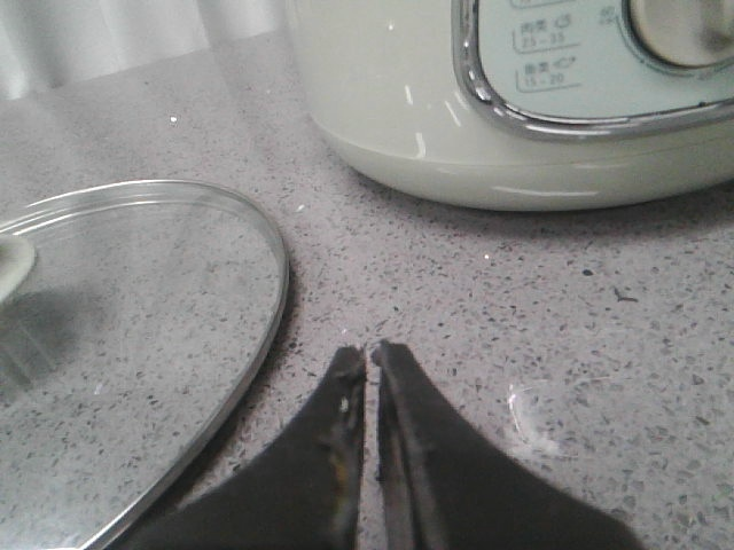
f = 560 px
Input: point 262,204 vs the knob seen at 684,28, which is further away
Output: Point 262,204
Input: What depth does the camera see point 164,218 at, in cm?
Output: 30.2 cm
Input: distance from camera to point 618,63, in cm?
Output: 15.7 cm
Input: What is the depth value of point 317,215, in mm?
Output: 270 mm
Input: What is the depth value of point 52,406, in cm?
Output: 20.1 cm
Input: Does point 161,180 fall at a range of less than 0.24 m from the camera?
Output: No
